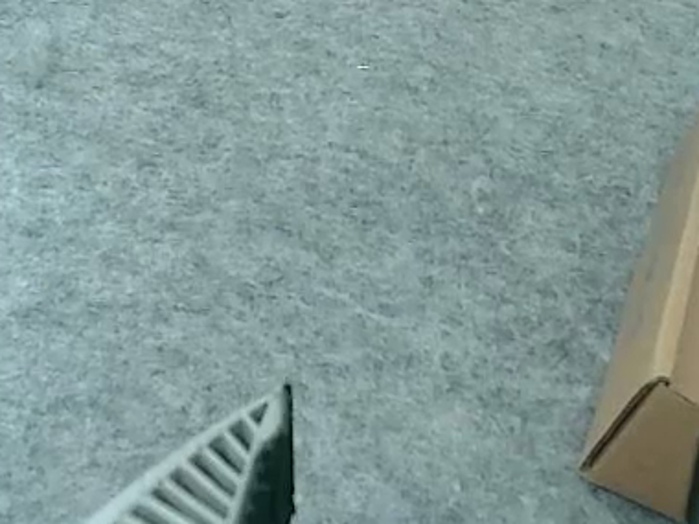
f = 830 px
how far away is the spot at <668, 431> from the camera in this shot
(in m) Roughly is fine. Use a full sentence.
The spot at <668, 431> sits 0.23 m from the camera.

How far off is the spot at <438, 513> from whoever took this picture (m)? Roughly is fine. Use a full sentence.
From the lens, the spot at <438, 513> is about 0.25 m away.

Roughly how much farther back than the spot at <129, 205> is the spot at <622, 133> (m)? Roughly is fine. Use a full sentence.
The depth of the spot at <622, 133> exceeds that of the spot at <129, 205> by 0.07 m.

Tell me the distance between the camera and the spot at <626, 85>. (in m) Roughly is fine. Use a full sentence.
The spot at <626, 85> sits 0.43 m from the camera.

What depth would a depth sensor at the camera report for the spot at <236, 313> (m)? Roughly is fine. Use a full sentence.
From the lens, the spot at <236, 313> is about 0.29 m away.

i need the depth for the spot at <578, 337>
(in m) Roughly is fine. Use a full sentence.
The estimated depth of the spot at <578, 337> from the camera is 0.30 m.

